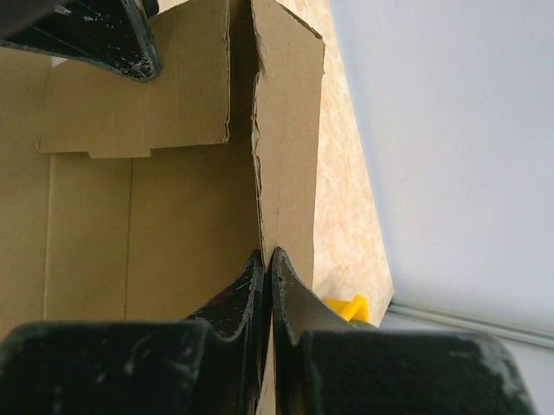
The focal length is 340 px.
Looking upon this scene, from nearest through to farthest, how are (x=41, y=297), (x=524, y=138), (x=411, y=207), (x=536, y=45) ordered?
(x=41, y=297), (x=536, y=45), (x=524, y=138), (x=411, y=207)

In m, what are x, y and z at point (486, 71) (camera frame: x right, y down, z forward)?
(0.292, -0.194, 0.467)

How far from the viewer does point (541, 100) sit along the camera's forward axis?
45.2cm

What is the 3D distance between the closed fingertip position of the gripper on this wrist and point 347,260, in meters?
0.47

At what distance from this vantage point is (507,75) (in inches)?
17.97

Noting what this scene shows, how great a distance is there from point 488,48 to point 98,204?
1.675 feet

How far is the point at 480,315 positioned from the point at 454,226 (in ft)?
0.78

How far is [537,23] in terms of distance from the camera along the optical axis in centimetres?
41.2

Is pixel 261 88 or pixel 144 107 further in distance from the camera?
pixel 144 107

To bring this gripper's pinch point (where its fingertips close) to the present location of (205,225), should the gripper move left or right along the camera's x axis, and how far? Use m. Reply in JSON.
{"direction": "left", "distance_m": 0.040}

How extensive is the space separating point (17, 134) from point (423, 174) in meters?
0.58

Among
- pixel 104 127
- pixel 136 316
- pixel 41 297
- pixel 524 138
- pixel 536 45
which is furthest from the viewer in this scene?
pixel 524 138

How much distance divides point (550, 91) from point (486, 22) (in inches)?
4.88

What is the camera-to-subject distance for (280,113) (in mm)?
142

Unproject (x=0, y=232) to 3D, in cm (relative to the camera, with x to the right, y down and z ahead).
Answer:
(-17.7, 1.4, 21.5)

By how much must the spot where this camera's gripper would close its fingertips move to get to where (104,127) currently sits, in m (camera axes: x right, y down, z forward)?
(-0.089, -0.065, 0.033)

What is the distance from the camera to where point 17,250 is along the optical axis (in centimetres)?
22.2

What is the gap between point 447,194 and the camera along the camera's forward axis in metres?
0.60

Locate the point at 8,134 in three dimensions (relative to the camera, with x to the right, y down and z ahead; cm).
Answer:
(-17.3, -4.9, 21.5)

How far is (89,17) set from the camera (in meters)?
0.12

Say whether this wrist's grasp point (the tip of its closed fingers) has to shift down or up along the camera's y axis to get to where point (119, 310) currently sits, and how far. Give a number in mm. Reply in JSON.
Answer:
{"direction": "down", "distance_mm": 62}

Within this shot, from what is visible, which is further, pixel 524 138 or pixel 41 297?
pixel 524 138

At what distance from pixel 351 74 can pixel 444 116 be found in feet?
0.54

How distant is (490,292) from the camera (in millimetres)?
676

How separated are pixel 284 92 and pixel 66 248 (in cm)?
20.2

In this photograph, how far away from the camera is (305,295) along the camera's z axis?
0.310ft

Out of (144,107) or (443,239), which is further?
(443,239)
